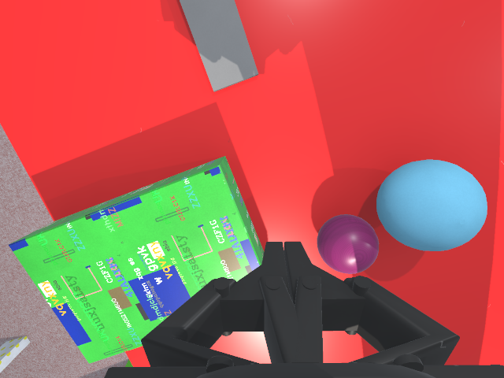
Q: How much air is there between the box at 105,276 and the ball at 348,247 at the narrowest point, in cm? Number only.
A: 3.8
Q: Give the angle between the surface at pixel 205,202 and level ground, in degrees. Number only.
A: 0
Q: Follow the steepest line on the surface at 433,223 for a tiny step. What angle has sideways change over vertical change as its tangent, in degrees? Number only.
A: 65
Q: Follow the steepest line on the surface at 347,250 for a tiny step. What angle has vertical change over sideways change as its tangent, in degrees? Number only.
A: 23
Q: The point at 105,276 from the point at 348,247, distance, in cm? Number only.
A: 15.1
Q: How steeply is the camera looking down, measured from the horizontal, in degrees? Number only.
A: 75
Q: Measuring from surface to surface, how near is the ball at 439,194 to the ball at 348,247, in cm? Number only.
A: 0.6
